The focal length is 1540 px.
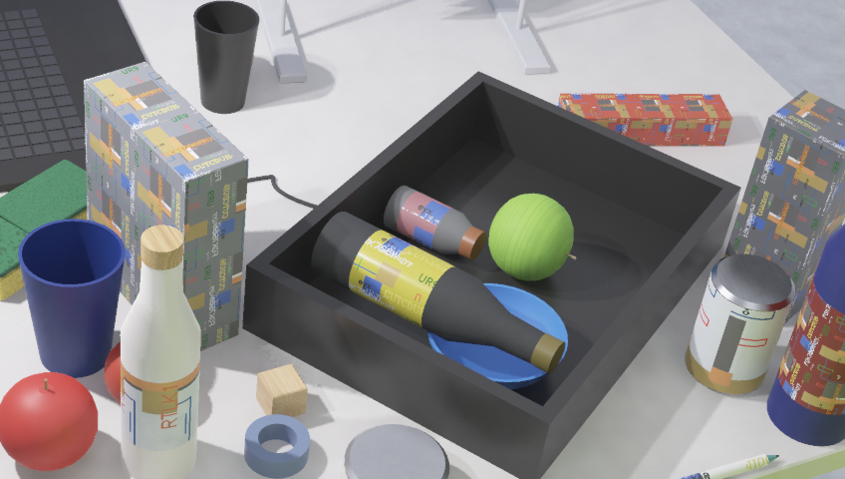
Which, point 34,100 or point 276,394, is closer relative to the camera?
point 276,394

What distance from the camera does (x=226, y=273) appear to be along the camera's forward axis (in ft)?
4.273

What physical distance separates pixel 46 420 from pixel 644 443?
0.501 metres

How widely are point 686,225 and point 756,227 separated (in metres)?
0.121

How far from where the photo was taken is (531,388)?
135.1 cm

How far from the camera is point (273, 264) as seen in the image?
133.7cm

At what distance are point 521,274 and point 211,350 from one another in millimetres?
297

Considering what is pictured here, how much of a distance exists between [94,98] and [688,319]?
0.584m

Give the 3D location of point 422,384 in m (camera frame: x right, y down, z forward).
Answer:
(0.000, 0.121, 1.277)

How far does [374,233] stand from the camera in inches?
52.69

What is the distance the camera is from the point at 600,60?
1.785 m

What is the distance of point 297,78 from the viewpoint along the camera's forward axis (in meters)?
1.670

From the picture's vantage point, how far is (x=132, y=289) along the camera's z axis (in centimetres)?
136.2

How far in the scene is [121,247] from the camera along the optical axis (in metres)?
1.260

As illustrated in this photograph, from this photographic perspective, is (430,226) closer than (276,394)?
No

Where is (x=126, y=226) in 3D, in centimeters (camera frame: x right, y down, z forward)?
(-25.6, -1.2, 132.6)

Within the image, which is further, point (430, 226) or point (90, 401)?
point (430, 226)

